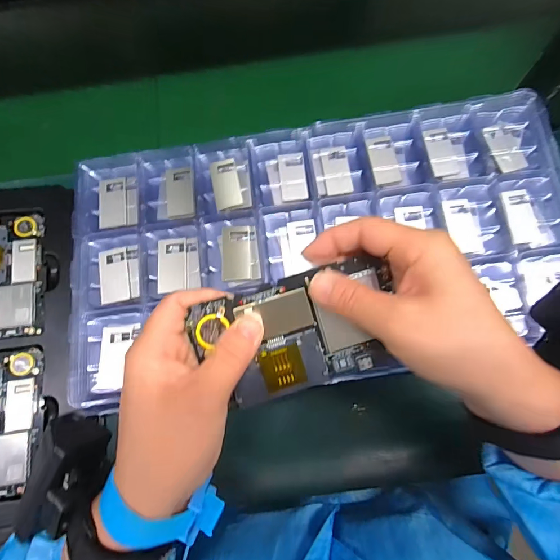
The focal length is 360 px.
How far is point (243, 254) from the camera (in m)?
0.28
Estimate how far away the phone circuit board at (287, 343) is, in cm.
21.8
